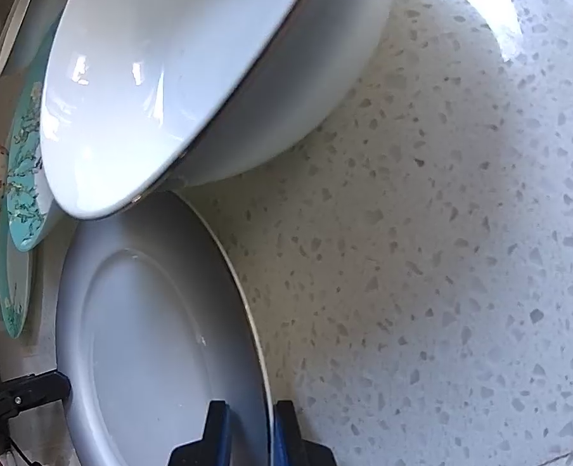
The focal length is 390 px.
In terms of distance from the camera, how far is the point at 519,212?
0.082 m

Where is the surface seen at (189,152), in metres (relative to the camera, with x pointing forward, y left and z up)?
(0.067, 0.017, 0.015)

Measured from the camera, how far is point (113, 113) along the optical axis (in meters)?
0.147

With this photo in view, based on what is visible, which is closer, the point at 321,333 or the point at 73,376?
the point at 321,333

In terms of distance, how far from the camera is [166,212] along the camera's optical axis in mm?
144

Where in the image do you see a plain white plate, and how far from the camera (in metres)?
(151,376), 0.158 metres

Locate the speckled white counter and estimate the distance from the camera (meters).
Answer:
(530, 230), 0.080 meters

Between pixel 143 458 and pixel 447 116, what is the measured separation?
0.644ft

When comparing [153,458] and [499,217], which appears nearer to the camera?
[499,217]

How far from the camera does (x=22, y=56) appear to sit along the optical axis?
0.263 m

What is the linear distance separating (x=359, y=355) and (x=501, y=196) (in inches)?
2.32

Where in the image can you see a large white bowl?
(207, 27)

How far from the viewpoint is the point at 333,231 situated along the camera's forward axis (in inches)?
4.55

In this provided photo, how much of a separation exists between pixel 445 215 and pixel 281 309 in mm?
61

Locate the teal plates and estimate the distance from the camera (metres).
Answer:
[23,192], 0.287 metres

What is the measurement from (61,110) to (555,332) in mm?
185

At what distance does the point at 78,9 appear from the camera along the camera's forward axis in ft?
0.456

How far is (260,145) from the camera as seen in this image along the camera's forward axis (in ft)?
0.276

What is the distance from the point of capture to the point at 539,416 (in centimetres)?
7.2

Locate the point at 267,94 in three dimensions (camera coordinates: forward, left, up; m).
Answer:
(0.066, 0.003, 0.025)

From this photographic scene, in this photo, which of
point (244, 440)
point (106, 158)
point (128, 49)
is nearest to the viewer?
point (244, 440)
